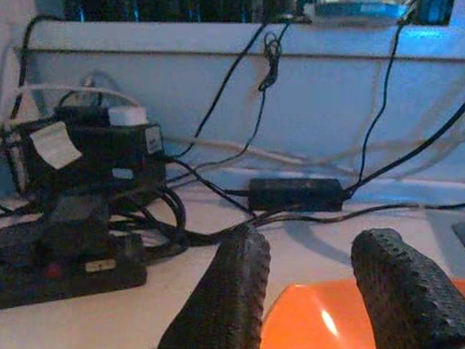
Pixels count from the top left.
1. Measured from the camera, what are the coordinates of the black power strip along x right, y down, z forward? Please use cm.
(-20.0, 3.9, 33.1)
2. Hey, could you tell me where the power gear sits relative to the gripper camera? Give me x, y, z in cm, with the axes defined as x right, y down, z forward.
(-28.3, -9.1, 44.7)
